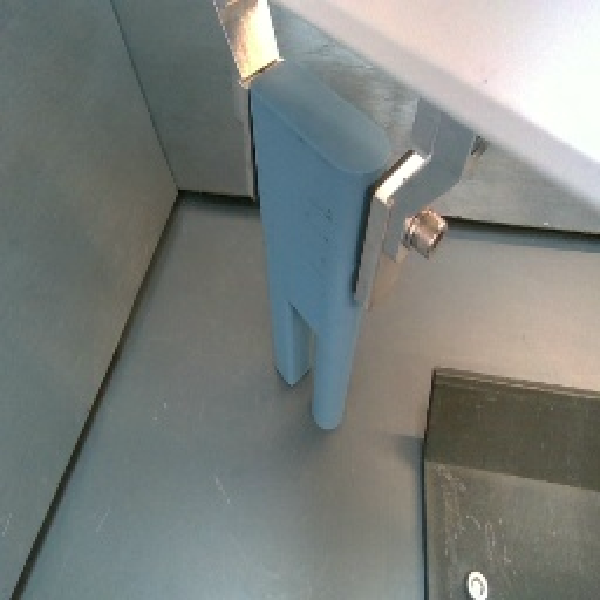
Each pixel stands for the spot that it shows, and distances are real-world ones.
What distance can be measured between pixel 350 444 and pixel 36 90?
0.899 ft

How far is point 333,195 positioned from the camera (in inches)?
5.12

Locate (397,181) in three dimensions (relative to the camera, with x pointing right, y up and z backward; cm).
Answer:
(3.1, 2.7, -10.8)

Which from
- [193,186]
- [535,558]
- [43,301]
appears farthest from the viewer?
[193,186]

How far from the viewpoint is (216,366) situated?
249 millimetres

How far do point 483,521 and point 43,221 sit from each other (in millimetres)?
293

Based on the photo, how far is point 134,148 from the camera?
0.296 metres

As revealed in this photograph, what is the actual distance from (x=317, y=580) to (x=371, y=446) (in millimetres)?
63

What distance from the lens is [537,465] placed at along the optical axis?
19.7cm

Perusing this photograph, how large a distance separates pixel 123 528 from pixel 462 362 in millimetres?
221

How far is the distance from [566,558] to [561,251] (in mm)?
173

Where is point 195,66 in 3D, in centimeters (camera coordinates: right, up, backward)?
(-8.1, 14.7, -30.3)

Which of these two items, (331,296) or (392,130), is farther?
(392,130)

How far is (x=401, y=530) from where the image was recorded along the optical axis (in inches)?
7.77

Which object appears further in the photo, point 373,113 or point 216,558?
point 373,113

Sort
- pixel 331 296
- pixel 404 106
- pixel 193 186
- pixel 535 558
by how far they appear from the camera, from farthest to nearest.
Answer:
pixel 193 186 > pixel 404 106 > pixel 535 558 > pixel 331 296

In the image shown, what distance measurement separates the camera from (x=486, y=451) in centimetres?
20.1

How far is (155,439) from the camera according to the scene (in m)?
0.227

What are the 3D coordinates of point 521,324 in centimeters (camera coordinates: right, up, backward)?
(15.8, -1.1, -25.2)

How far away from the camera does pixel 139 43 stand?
1.013ft

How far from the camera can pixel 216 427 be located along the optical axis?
229 mm

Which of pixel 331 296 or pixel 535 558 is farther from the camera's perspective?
pixel 535 558

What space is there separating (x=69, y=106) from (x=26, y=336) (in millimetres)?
131
